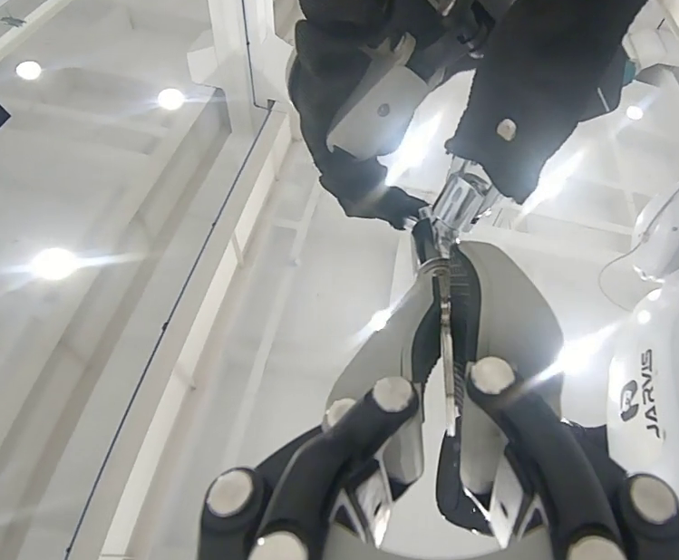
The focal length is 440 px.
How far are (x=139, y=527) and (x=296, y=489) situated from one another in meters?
4.058

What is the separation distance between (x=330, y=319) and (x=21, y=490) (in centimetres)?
256.5

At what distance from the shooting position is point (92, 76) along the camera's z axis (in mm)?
4312

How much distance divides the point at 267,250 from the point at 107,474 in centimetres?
213.3

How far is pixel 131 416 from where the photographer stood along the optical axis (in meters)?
3.440

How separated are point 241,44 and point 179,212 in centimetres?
166.8

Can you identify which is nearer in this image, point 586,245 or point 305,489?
point 305,489

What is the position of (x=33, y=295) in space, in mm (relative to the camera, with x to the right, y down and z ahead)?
(-2383, 123, 3854)

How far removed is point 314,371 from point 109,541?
1771mm

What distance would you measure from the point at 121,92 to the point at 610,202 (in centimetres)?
472.0

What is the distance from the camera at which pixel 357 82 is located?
15.3 cm

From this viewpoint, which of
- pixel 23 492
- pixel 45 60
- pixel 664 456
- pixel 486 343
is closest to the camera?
pixel 486 343

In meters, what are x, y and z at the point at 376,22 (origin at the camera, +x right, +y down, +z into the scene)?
(0.013, -0.083, 0.138)

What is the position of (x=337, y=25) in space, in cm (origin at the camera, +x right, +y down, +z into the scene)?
(0.0, -8.1, 13.8)

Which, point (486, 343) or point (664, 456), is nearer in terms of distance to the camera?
point (486, 343)

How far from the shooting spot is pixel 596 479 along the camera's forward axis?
63 mm

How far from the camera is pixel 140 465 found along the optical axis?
132.95 inches

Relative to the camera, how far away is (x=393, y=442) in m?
0.082

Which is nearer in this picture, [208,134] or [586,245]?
[586,245]

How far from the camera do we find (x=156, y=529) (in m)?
3.509

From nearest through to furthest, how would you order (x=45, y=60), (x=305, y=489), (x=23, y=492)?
(x=305, y=489), (x=23, y=492), (x=45, y=60)

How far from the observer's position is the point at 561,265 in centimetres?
368.1

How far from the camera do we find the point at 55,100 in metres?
4.244
